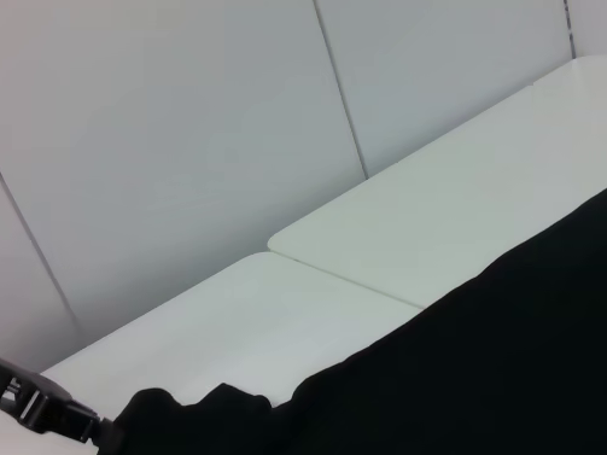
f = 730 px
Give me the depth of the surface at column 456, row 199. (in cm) I'd say 76.6 centimeters.
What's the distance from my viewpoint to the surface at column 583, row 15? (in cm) The camera is 99.3 centimeters from the surface at column 583, row 15.
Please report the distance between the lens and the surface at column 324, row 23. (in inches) Roughly 33.0 inches.
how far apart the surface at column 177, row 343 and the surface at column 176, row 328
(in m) Just about 0.031 meters.
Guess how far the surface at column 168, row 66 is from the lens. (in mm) About 765 millimeters.
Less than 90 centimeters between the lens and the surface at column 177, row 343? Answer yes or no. Yes
